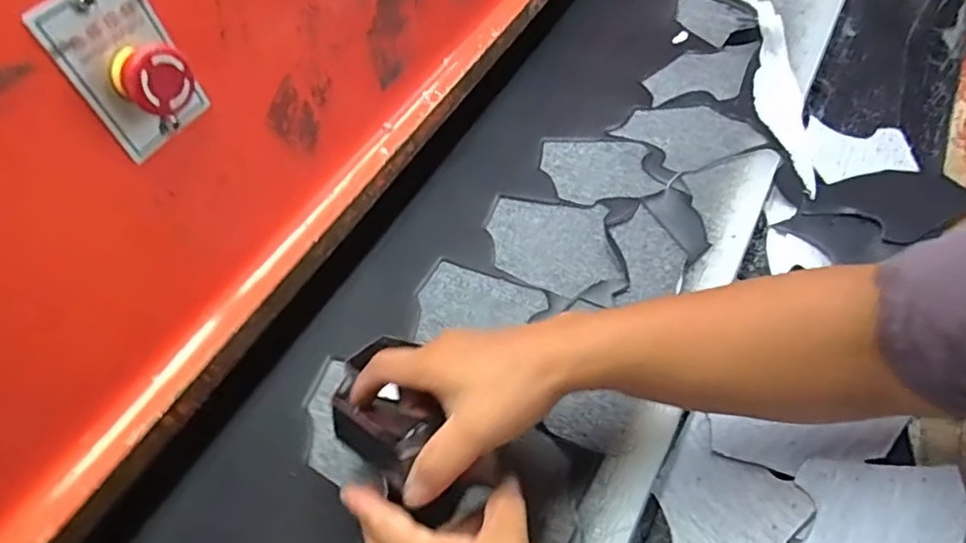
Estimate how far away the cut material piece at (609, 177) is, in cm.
62.9
